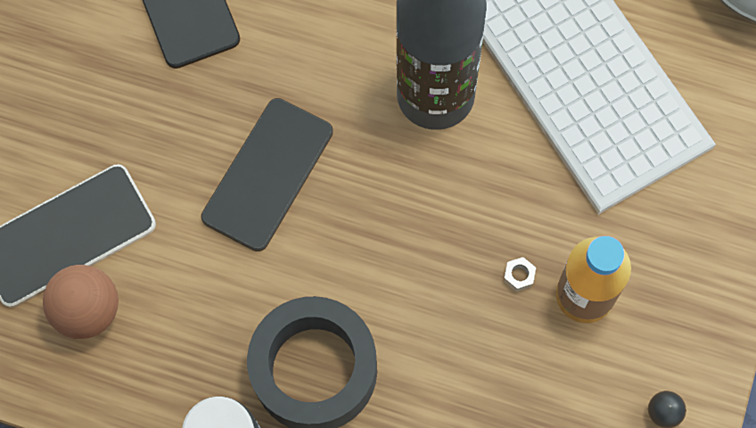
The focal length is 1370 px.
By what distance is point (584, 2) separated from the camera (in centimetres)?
133.5

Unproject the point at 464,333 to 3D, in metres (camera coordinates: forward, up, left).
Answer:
(1.248, -0.109, -0.079)

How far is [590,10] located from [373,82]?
22.4 centimetres

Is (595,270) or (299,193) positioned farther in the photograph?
(299,193)

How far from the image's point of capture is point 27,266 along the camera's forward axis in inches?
49.83

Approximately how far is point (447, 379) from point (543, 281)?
0.128 metres

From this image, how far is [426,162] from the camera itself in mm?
1300

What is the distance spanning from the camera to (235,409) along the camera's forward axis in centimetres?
112.8

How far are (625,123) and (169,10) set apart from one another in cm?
45.7

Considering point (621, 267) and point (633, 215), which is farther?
point (633, 215)

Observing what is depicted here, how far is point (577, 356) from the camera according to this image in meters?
1.240

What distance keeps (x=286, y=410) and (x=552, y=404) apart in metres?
0.240

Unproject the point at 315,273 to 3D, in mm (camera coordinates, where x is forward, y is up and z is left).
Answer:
(1268, -55, 58)

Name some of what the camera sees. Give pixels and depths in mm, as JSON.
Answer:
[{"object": "ball", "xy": [667, 409], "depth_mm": 1190}, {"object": "phone", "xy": [267, 174], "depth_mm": 1290}]

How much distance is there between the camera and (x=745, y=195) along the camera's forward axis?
1.285m

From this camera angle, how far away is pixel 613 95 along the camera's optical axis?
130.0 centimetres

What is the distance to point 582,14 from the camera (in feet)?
4.354
